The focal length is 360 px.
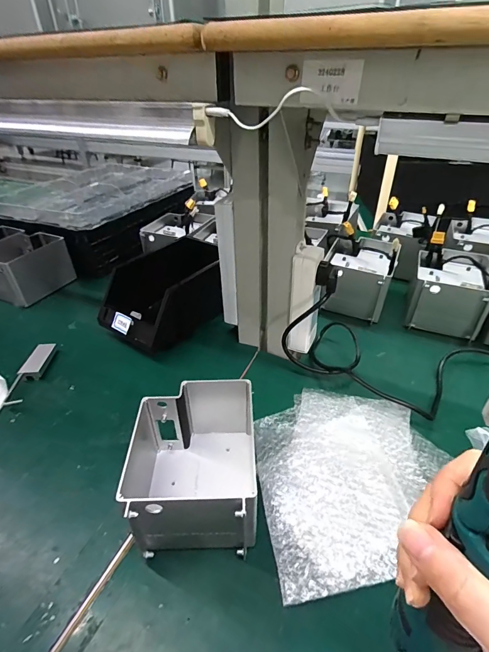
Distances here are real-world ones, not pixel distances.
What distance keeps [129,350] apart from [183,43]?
0.44 m

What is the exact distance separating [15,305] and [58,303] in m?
0.08

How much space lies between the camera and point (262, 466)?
1.445 ft

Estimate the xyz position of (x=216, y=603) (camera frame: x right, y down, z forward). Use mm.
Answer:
(-27, 268, 343)

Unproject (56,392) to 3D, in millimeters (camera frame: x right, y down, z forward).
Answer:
(-297, 106, 565)

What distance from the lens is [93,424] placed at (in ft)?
1.68

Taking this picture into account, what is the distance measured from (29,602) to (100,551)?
70 mm

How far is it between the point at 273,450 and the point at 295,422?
6.4 cm

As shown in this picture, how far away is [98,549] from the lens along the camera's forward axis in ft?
1.25

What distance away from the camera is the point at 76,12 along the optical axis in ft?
1.19

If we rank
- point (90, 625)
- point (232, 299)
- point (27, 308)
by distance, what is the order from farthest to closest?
1. point (27, 308)
2. point (232, 299)
3. point (90, 625)

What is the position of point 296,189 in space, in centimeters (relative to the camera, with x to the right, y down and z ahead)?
(6.6, -17.3, 45.1)

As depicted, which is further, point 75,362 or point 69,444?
point 75,362

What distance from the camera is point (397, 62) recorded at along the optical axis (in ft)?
0.88

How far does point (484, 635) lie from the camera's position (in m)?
0.13

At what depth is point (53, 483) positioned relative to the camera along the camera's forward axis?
1.447 feet

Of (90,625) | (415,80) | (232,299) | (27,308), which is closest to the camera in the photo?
(415,80)

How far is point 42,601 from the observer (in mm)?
344

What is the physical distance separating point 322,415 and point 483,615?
1.202ft

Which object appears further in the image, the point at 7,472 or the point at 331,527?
the point at 7,472

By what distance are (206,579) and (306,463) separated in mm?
163

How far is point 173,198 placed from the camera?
104.1 cm
